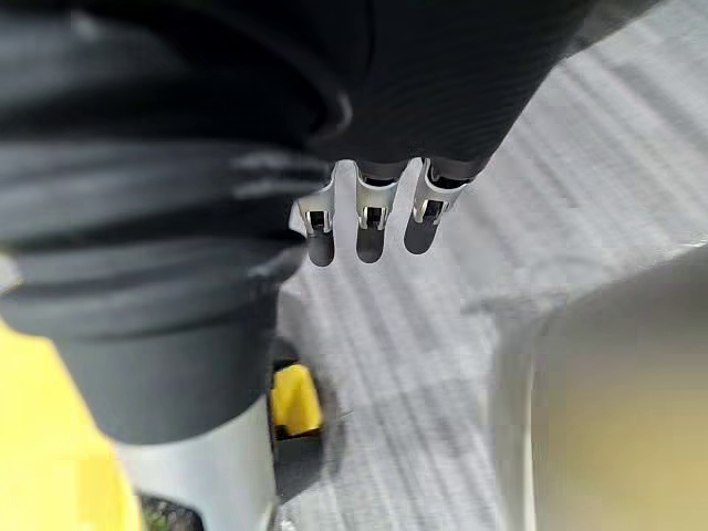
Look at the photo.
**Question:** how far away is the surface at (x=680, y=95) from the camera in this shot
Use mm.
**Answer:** 513 millimetres

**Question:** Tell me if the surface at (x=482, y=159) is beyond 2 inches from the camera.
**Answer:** yes

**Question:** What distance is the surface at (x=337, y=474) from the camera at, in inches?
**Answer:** 22.2 inches

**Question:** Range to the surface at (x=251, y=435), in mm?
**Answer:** 60 millimetres

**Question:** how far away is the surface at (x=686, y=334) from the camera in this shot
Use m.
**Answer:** 0.128 metres

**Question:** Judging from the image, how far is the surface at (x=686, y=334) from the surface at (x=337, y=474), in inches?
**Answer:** 21.8 inches

